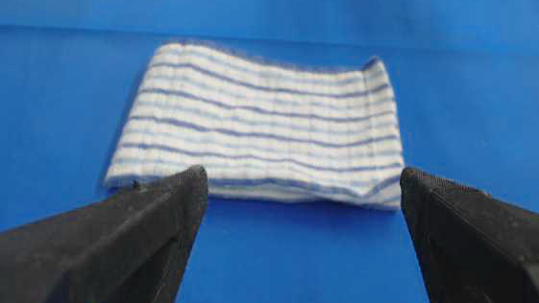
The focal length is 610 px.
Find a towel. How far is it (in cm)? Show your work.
Pixel: (261, 121)
Endpoints: (128, 112), (400, 136)
Size in pixels = sqrt((400 - 128)^2 + (136 - 112)^2) = 273 px
Actual size: about 18.4 cm
Distance from the camera = focal length * actual size / size in pixels = 610 * 18.4 / 273 = 41.1 cm
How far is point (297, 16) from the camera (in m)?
0.55
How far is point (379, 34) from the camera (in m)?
0.54
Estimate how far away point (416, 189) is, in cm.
14.7
